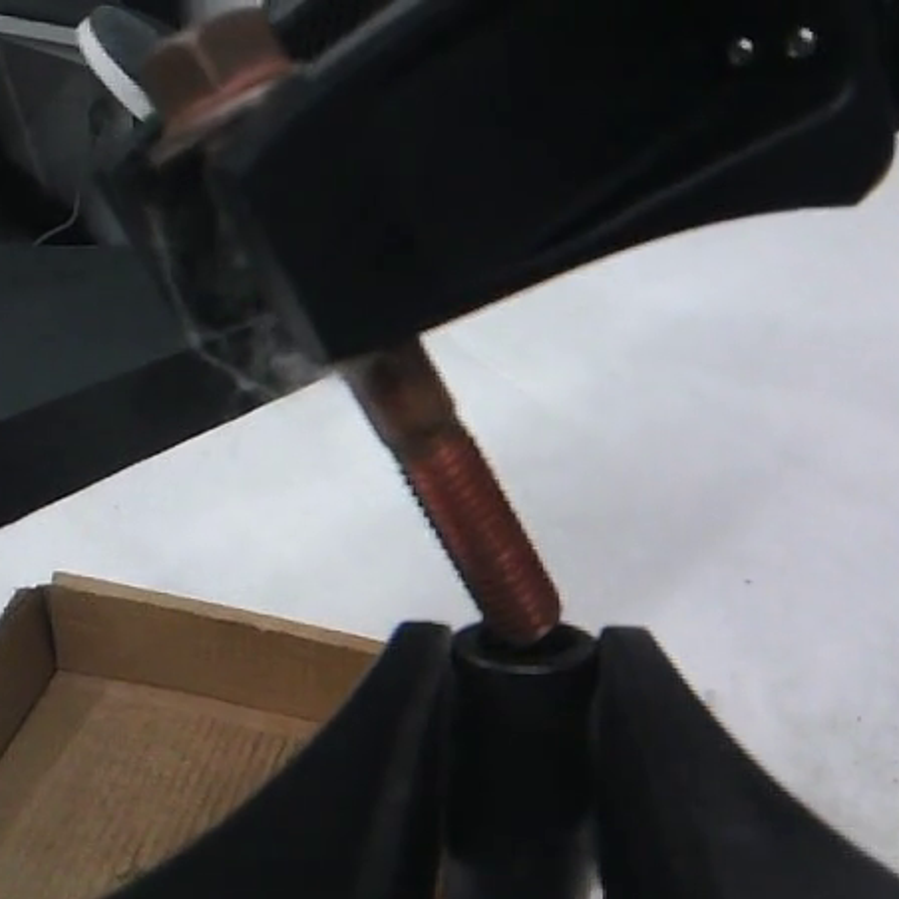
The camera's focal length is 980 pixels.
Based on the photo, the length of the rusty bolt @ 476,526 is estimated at 35 mm.
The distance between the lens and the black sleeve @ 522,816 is 105 mm.
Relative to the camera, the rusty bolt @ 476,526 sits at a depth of 102 mm.
